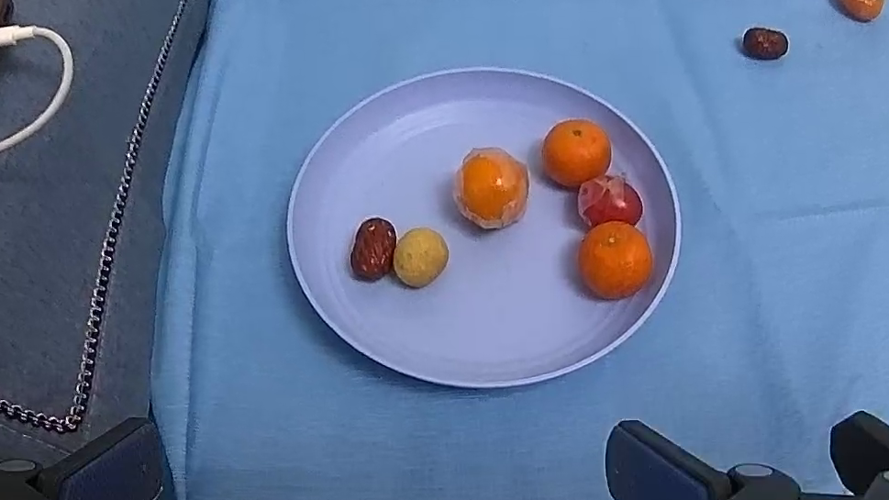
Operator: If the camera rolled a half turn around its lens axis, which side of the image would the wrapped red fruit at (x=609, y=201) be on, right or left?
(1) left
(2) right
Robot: 1
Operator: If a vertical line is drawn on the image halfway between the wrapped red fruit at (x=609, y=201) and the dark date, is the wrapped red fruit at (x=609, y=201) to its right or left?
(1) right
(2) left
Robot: 1
